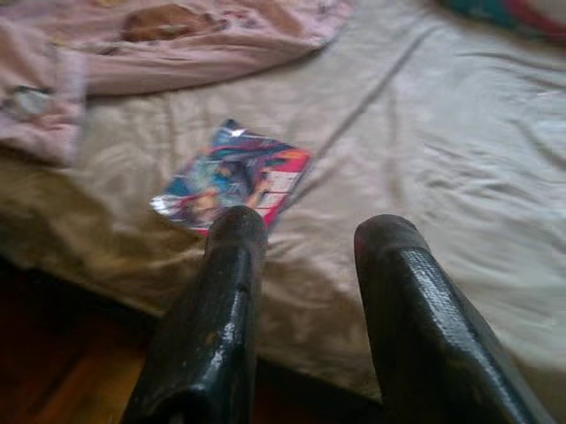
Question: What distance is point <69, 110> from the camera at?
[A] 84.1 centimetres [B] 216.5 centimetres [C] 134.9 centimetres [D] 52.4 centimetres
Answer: D

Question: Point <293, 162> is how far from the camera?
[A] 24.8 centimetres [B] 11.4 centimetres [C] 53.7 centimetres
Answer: C

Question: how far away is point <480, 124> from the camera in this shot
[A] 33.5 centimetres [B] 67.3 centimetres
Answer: B

